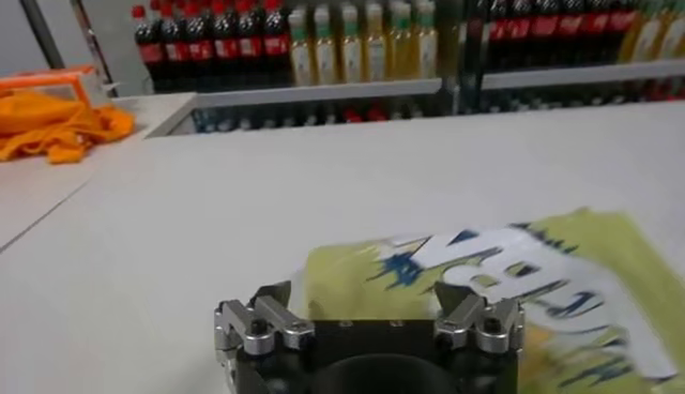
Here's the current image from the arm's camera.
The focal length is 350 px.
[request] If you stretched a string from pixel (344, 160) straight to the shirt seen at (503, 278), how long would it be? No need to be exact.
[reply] 0.26 metres
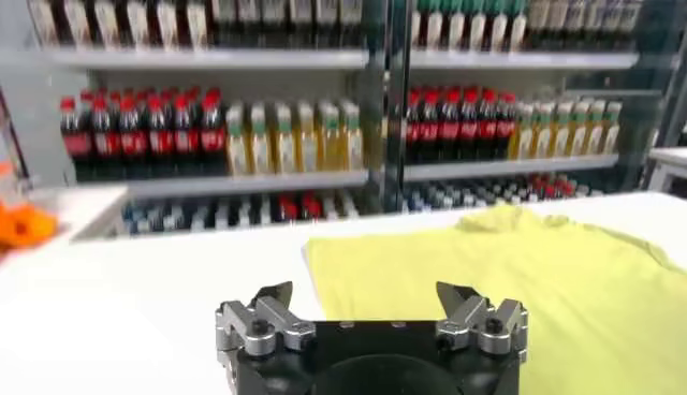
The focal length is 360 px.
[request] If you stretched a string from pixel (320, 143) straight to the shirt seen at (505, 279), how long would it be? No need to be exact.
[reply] 0.77 metres
